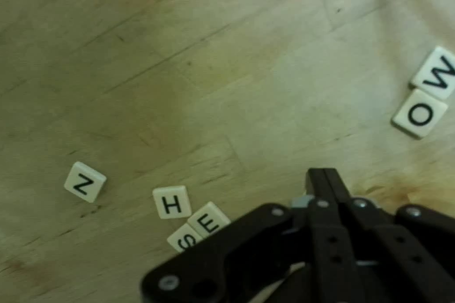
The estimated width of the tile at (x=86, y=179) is 0.8 inches.
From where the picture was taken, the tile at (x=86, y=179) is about 7.2 inches away.
